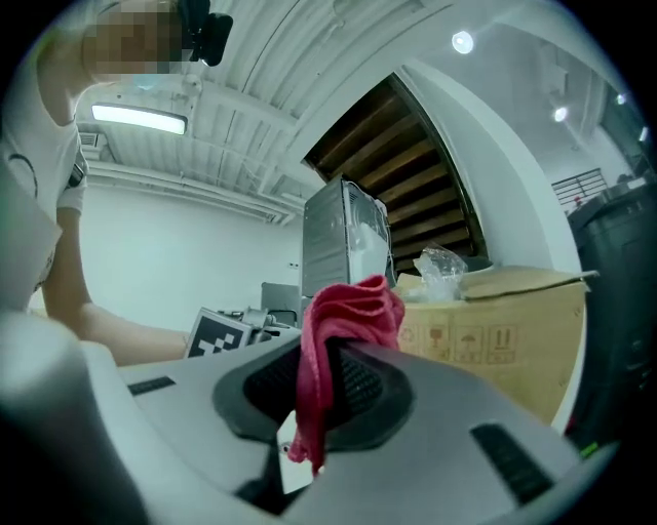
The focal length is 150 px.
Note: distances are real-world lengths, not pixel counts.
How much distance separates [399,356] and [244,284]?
96.76 inches

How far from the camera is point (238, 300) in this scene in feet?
6.853

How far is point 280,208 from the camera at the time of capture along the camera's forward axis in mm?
2362

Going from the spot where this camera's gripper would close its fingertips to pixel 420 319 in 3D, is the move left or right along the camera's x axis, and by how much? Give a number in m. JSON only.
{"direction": "right", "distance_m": 0.205}

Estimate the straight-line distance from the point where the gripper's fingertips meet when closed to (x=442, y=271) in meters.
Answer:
0.439

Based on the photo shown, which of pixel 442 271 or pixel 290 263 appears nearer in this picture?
pixel 442 271

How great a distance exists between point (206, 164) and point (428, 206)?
290.2cm

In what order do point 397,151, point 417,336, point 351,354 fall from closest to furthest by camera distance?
point 351,354
point 417,336
point 397,151

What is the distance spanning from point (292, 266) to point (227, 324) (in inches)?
105.31

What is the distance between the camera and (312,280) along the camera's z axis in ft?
3.553

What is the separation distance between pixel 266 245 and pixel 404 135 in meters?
2.427

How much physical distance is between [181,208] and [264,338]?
9.198ft

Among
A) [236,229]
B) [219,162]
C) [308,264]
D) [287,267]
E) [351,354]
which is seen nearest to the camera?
[351,354]

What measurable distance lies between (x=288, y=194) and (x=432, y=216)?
191.7 centimetres

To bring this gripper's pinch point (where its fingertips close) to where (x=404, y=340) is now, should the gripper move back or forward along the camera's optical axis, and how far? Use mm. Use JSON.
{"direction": "forward", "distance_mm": 179}

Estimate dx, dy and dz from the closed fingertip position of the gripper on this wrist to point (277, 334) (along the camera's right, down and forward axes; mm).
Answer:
(-49, 45, 84)

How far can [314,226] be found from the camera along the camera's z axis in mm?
1167

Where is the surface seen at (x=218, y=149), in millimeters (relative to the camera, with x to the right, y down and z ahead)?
(-1292, -1422, 1506)

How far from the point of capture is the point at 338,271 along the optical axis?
0.894 meters

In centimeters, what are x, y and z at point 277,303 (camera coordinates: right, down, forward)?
(-64.6, 65.0, 228.6)

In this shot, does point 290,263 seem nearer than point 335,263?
No

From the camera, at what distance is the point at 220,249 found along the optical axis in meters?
2.101

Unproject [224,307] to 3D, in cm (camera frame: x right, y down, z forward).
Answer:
(-135.3, 66.0, 195.0)

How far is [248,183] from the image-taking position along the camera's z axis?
217.0 centimetres

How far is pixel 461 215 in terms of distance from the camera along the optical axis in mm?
1329

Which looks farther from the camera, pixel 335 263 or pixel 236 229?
pixel 236 229

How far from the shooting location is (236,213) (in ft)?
7.746
